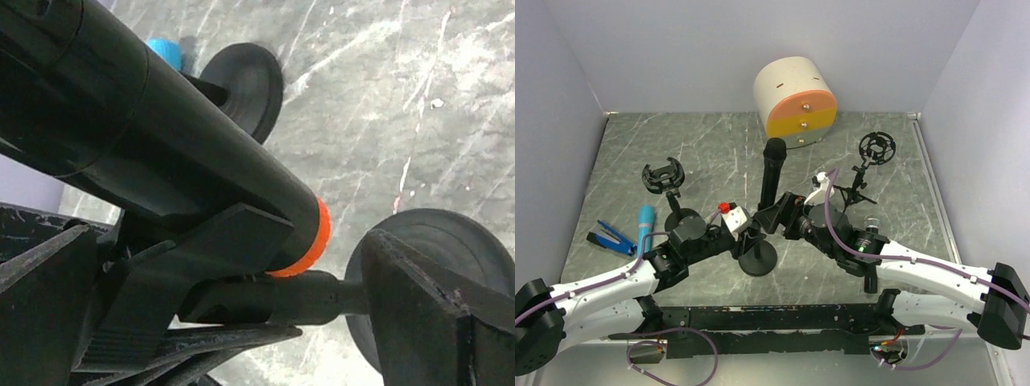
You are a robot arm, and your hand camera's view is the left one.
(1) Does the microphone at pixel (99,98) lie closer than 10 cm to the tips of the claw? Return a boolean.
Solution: True
